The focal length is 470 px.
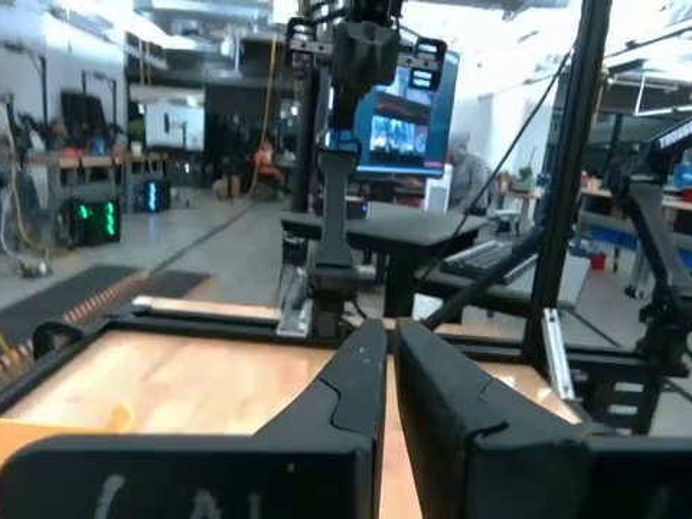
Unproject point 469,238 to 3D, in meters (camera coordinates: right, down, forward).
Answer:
(0.355, -0.060, 1.353)

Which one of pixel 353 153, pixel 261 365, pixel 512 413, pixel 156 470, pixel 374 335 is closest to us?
pixel 156 470

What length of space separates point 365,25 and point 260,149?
551.9cm

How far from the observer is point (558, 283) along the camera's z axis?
2.566ft

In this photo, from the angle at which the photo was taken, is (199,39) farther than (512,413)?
Yes

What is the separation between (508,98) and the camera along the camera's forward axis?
15.490 ft

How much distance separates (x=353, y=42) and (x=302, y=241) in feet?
2.790

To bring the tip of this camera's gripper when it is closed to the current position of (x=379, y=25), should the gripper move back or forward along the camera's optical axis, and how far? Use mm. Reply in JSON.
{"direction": "forward", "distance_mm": 430}

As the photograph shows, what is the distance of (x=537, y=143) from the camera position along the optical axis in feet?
16.313

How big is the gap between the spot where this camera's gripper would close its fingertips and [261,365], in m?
0.631

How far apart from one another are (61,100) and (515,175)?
15.494 ft

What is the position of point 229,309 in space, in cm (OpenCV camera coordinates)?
(-22.7, 9.7, 91.1)

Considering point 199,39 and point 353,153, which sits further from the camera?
point 199,39

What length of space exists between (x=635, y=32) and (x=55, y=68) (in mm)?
5775

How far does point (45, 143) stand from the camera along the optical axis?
14.246 ft

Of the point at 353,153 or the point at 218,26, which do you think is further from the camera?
the point at 218,26

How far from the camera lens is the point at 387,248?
1.130 metres

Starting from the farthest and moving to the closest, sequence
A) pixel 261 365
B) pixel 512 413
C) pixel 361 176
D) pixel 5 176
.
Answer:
pixel 5 176
pixel 361 176
pixel 261 365
pixel 512 413

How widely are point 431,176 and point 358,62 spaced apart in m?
1.145

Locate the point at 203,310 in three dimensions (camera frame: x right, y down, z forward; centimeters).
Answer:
(-26.8, 9.7, 87.9)

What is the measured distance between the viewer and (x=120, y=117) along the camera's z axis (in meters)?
5.166

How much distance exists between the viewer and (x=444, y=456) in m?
0.066

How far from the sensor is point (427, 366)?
0.078 meters

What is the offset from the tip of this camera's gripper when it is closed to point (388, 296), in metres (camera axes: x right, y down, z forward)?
(0.095, 0.070, 1.042)

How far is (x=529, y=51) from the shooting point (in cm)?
484.1

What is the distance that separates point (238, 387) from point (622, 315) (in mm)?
4155

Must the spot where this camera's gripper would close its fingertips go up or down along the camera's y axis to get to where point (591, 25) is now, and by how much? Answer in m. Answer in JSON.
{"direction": "up", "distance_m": 0.364}
